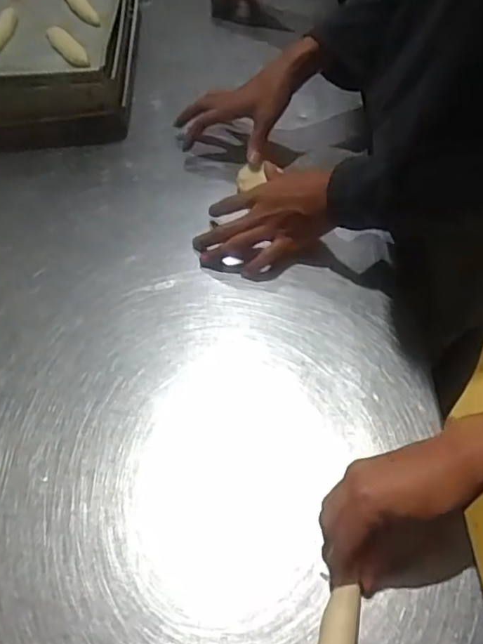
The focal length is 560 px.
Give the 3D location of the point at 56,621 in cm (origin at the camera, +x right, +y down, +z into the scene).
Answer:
(-14.6, 23.6, 43.9)

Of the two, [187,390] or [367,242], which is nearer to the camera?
[187,390]

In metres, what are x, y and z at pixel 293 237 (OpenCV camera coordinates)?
(0.057, -0.094, 0.623)

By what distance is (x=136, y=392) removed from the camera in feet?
1.847

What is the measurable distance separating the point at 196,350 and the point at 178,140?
0.366 metres

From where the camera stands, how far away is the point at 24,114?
79.5 centimetres

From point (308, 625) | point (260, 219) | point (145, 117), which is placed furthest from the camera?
point (145, 117)

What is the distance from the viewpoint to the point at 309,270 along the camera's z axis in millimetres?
640

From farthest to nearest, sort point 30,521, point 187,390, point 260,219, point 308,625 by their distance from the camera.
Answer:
point 260,219 → point 187,390 → point 30,521 → point 308,625

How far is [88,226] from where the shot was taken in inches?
28.19

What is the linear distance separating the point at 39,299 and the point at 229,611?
0.388 m

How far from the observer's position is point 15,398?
1.840 feet

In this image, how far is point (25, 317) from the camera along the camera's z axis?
62.3cm

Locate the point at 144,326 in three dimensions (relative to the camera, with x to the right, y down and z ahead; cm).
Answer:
(-10.5, 0.5, 61.0)

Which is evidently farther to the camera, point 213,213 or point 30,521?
point 213,213

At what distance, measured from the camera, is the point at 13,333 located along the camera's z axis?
609mm

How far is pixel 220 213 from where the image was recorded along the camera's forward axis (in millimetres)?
668

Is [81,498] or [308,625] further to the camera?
[81,498]

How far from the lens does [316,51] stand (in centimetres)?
68.0

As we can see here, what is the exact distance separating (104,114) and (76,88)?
5.2cm

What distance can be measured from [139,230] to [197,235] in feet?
0.299

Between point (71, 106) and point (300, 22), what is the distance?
18.74 inches

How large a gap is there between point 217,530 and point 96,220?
1.389 feet
